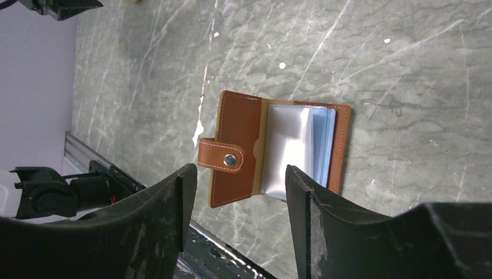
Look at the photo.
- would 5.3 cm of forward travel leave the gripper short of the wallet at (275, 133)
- Yep
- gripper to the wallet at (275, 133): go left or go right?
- Right
